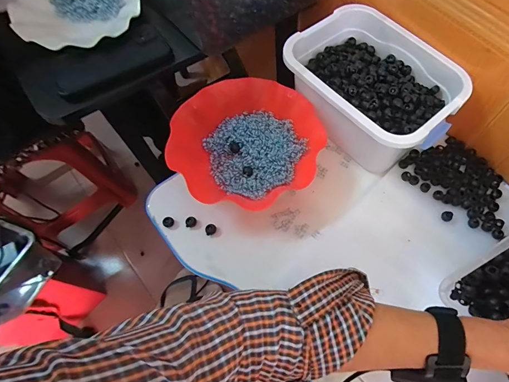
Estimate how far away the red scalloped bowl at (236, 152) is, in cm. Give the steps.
Edges: (165, 145), (326, 144)
True size: about 25.2 cm
Size in pixels = sqrt((326 - 165)^2 + (145 - 144)^2) = 161 px
Focal length: about 310 px
Distance = focal length * true size / size in pixels = 310 * 25.2 / 161 = 48.5 cm
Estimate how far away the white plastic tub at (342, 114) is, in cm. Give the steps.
Edges: (341, 6), (432, 142)
True size: about 26.5 cm
Size in pixels = sqrt((432 - 341)^2 + (142 - 6)^2) = 164 px
Distance = focal length * true size / size in pixels = 310 * 26.5 / 164 = 50.1 cm
